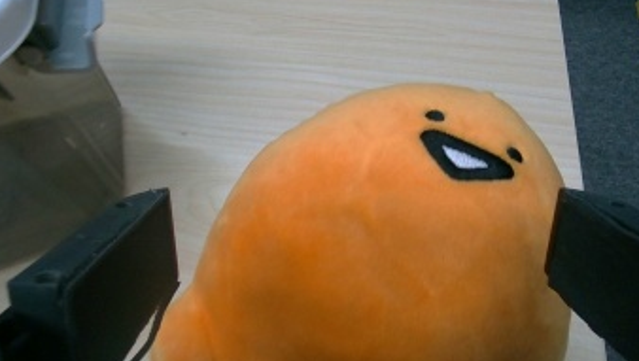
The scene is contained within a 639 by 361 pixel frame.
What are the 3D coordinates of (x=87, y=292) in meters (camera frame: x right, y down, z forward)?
(-0.035, 0.017, 0.062)

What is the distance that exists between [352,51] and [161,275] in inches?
10.42

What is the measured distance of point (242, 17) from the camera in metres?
0.36

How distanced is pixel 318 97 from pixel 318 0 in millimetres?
121

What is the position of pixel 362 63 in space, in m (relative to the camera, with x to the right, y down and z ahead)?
(0.032, -0.088, 0.306)

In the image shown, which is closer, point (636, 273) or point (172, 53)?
point (636, 273)

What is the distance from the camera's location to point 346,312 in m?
0.09

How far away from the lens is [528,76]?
0.28 meters

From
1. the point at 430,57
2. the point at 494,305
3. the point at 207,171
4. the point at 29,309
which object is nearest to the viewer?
the point at 29,309

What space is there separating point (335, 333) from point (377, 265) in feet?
0.06

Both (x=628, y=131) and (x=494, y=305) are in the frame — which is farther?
(x=628, y=131)

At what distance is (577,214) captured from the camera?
0.08m

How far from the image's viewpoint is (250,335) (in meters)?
0.10

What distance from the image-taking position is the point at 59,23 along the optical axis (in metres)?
0.17

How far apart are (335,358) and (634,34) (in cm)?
155.0

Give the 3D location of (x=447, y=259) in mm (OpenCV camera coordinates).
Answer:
(29, 18, 94)

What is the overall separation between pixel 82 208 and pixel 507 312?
0.23 m

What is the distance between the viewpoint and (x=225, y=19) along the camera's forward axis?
0.36 metres

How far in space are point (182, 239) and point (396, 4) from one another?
0.26 metres

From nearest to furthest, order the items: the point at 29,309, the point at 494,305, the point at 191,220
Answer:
1. the point at 29,309
2. the point at 494,305
3. the point at 191,220

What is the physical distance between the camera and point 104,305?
0.07 metres

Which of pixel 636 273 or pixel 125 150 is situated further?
pixel 125 150

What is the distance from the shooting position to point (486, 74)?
0.942ft
